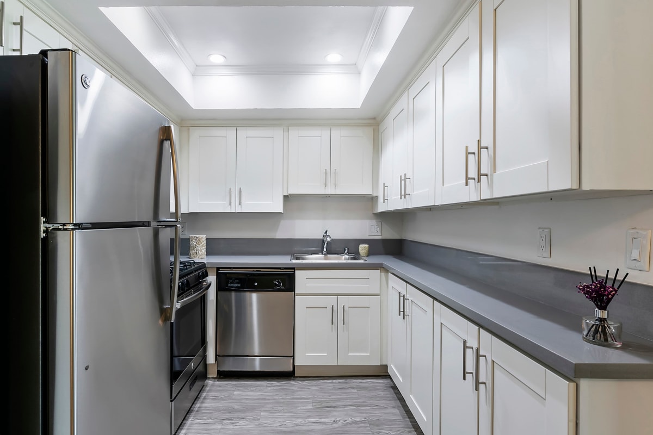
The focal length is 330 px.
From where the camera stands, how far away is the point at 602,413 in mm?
746

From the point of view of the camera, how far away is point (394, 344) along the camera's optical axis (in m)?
2.22

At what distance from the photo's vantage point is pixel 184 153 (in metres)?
2.84

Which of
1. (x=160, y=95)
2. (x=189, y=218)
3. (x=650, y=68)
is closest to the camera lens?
(x=650, y=68)

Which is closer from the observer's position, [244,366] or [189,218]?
[244,366]

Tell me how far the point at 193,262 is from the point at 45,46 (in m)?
1.37

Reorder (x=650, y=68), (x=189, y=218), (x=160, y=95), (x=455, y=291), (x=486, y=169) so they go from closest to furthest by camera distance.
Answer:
(x=650, y=68)
(x=486, y=169)
(x=455, y=291)
(x=160, y=95)
(x=189, y=218)

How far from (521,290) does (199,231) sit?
2.61 m

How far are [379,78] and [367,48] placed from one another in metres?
0.32

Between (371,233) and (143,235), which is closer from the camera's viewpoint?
(143,235)

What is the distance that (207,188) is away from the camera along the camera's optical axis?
112 inches

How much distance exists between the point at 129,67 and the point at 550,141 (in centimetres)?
212

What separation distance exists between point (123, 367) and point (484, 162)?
148cm

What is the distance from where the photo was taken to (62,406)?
2.93 feet

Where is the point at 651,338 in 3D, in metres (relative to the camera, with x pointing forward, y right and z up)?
(0.89, 0.89, -0.33)

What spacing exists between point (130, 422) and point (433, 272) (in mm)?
1661

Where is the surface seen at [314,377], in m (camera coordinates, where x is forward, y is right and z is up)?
(2.52, -0.09, -1.24)

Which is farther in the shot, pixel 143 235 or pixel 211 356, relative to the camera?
pixel 211 356

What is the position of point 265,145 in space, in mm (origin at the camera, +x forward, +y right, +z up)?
(2844, -528, 623)

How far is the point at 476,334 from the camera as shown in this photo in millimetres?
1155

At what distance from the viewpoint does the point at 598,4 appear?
0.80m

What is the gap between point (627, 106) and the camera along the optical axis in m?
0.82

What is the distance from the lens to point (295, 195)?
2.96m
